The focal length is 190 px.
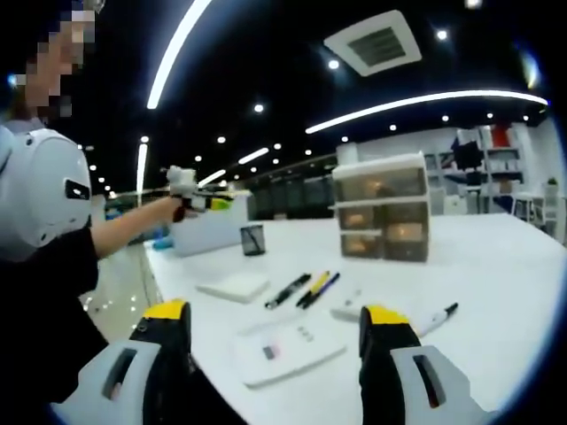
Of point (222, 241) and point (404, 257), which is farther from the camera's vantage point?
point (222, 241)

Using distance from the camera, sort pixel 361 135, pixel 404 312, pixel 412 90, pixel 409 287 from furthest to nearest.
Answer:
pixel 361 135 > pixel 412 90 > pixel 409 287 > pixel 404 312

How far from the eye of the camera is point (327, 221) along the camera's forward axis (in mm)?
1237

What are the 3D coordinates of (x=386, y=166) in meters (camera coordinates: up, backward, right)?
(0.109, -0.339, 0.228)

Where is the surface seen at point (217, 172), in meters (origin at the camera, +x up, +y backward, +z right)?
(1.475, -5.627, -1.937)

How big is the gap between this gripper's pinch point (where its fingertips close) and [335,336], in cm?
11.3

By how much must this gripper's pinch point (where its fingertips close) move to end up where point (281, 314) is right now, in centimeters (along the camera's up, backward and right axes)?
(-8.8, -12.6, -0.7)

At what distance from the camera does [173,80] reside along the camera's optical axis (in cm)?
182.4

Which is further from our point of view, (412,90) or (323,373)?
(412,90)

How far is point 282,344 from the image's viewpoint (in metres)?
0.173

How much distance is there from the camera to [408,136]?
12.822 feet

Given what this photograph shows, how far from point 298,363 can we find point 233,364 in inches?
2.80

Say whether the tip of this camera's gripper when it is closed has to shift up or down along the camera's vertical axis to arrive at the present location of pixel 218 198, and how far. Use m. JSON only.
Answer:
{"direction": "up", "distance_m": 0.103}

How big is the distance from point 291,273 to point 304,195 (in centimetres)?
511.2

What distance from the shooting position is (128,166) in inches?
162.51

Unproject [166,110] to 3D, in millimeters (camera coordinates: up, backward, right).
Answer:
(1961, -2536, -2013)

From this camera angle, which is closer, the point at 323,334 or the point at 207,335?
the point at 323,334

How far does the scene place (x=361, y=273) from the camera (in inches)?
13.85

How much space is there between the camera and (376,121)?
13.413ft

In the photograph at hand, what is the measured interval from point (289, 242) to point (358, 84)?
10.757 ft

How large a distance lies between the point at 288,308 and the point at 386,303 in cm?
14.9

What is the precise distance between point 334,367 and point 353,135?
5902 millimetres

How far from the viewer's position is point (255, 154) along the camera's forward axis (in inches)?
211.74

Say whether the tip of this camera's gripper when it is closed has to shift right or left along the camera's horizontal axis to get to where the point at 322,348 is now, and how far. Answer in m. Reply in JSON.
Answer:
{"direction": "right", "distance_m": 0.035}

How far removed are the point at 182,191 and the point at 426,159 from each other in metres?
5.333

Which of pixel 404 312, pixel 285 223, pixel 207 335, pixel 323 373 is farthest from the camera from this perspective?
pixel 285 223

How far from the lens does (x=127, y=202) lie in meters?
4.771
